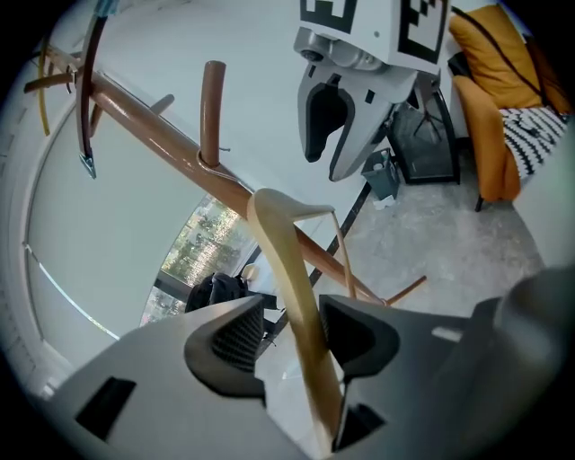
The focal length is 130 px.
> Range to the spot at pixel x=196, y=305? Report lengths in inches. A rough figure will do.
Around 24 inches.
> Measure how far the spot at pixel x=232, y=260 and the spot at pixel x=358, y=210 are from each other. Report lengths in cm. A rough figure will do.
109 centimeters or so.
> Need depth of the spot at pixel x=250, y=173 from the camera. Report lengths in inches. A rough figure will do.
26 inches.
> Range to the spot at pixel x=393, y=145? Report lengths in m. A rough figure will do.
The spot at pixel x=393, y=145 sits about 0.60 meters away.
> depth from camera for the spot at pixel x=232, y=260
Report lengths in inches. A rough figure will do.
Around 41 inches.
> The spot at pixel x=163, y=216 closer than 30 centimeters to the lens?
no
